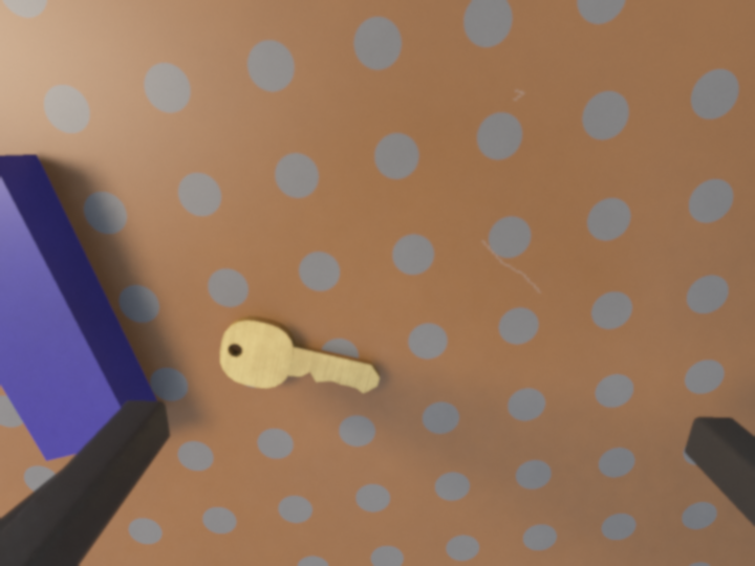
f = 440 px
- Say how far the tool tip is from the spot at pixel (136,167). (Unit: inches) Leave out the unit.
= 3.5
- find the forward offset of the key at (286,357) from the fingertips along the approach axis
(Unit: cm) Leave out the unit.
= 2.8
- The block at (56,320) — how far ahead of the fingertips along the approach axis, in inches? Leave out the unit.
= 0.7
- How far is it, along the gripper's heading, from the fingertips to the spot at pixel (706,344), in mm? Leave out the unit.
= 32
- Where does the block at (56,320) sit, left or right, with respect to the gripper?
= left
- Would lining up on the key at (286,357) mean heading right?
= No
